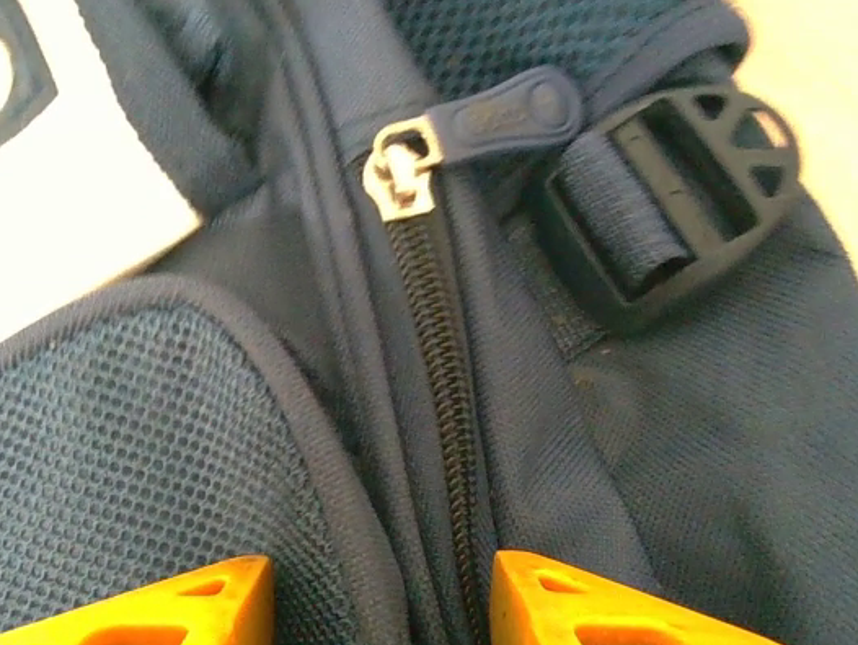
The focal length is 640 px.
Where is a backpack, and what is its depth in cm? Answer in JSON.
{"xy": [506, 286], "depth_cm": 11.1}
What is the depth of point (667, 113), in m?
0.117
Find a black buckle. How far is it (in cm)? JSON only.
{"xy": [725, 185], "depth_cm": 11.5}
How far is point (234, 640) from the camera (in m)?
0.072
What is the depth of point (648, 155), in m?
0.115
